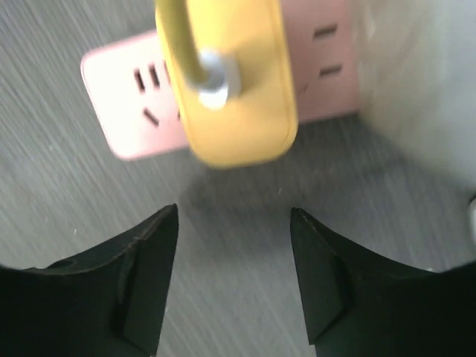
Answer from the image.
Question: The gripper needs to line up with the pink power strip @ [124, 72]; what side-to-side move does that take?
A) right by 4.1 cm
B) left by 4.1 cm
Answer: B

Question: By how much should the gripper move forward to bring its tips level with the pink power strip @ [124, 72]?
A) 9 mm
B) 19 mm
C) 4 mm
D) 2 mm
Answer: B

